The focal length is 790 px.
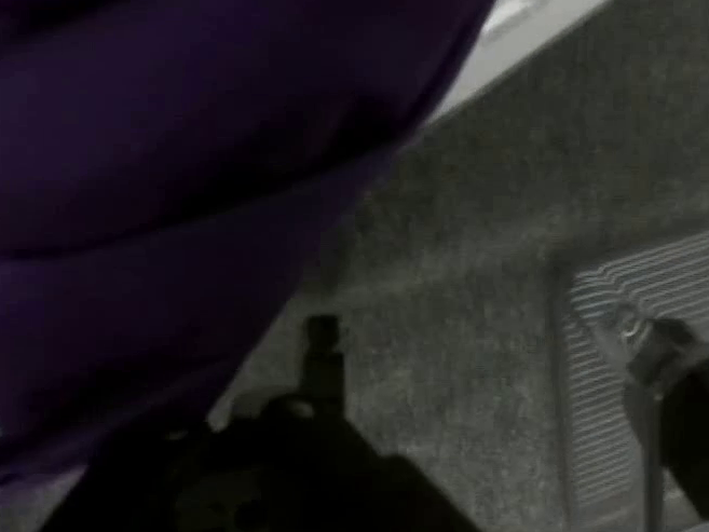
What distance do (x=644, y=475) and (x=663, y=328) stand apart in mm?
105

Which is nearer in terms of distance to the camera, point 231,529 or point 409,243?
point 231,529

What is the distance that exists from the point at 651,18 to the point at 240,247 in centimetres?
12.2

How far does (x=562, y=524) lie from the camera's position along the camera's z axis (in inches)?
9.60

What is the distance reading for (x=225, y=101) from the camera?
8.2 cm

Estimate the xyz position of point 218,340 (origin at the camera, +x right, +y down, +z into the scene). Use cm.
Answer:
(-1.9, 1.0, 10.8)

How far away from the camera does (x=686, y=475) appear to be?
0.458 ft

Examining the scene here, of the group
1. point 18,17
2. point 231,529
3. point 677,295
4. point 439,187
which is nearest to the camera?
point 18,17

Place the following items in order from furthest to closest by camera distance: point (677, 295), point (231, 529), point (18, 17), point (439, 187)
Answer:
point (677, 295)
point (439, 187)
point (231, 529)
point (18, 17)

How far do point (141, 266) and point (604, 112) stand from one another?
127 mm

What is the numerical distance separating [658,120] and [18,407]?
152mm

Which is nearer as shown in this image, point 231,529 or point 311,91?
point 311,91

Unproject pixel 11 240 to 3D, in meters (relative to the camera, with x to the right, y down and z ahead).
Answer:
(-0.037, -0.003, 0.086)

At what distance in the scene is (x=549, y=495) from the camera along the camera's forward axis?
236mm

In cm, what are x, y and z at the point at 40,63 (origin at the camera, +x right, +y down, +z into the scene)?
(-3.0, -1.9, 7.6)

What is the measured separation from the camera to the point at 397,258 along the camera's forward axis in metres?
0.184

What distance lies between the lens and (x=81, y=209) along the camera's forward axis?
8.5cm

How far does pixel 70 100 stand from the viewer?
0.256 feet

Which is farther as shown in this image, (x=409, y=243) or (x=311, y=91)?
(x=409, y=243)

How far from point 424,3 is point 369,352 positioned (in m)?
0.120

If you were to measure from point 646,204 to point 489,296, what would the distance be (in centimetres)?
4.5

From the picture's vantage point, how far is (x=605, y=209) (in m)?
0.194

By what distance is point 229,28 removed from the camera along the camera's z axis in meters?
0.077
